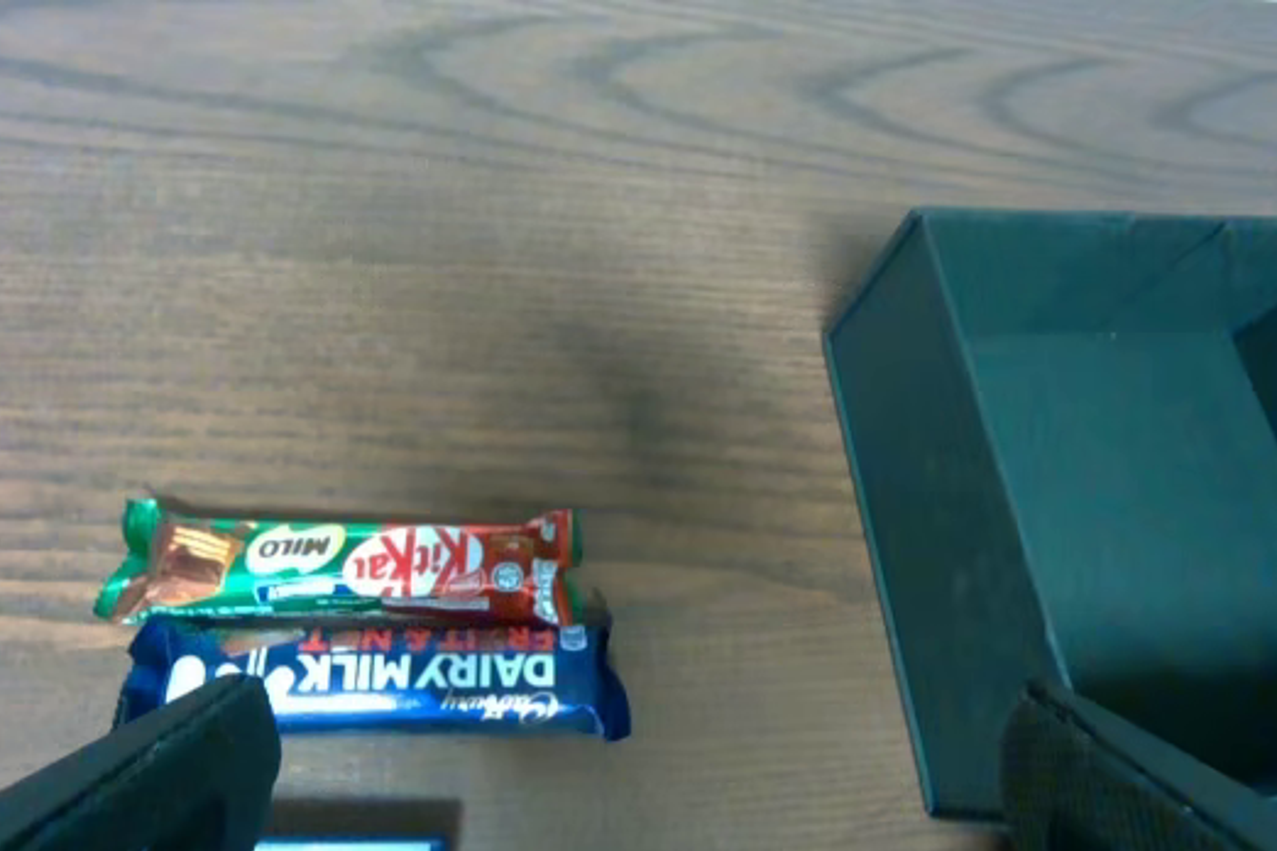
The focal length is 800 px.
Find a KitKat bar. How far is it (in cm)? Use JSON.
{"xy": [216, 566], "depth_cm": 23.1}
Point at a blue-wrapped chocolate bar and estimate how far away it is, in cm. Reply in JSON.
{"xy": [492, 681], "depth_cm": 23.2}
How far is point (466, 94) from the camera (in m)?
0.348
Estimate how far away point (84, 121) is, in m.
0.310
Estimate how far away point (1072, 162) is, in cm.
39.6
